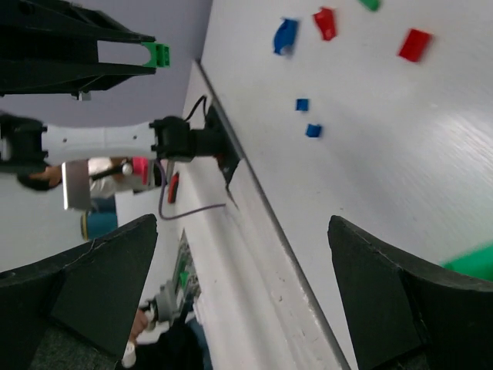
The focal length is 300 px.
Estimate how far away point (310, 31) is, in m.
0.390
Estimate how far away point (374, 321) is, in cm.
9.1
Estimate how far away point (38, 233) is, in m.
2.744
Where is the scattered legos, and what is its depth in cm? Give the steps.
Position in the image: (415, 44)
Opposite edges: (404, 39), (425, 50)
Span in pixels = √((425 − 404)² + (50 − 39)²) = 24 px
Real span ≈ 2.0 cm
Depth = focal length × real span / span in pixels = 300 × 2.0 / 24 = 25.0 cm
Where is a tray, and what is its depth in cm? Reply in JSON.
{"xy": [478, 262], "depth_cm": 15.9}
